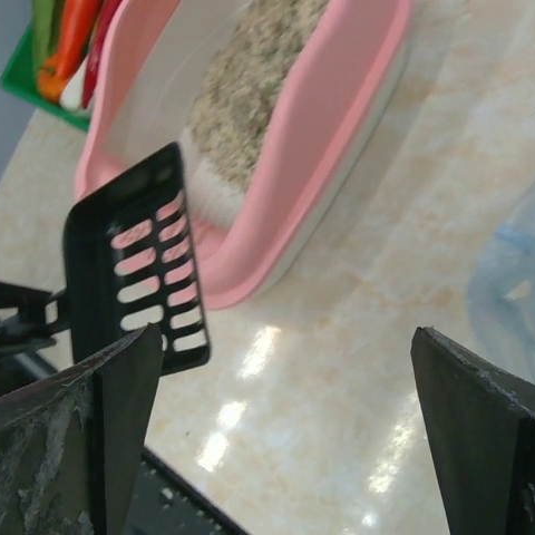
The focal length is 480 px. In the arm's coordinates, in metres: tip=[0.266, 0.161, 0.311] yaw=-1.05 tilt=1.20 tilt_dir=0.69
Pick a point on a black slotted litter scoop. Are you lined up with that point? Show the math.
Black slotted litter scoop: at (133, 284)
Where the gripper would land if it went straight down: (431, 389)
Offset right in the image ≈ -0.122 m
Offset up in the image ≈ 0.046 m
Image right, in the arm's axes = (cos(yaw), sin(yaw)) = (cos(-1.05), sin(-1.05)) = (0.498, -0.867)
Image up, in the arm's axes = (-sin(yaw), cos(yaw)) = (0.867, 0.498)
Move = offset right × image right + offset up × image up = -0.122 × (0.498, -0.867) + 0.046 × (0.867, 0.498) = (-0.021, 0.129) m
Target = tip + move = (0.266, 0.161) + (-0.021, 0.129) = (0.245, 0.290) m
Length of the move = √((-0.021)² + 0.129²) = 0.131 m
Lined up (within 0.02 m)? 0.131 ≥ 0.02, so no
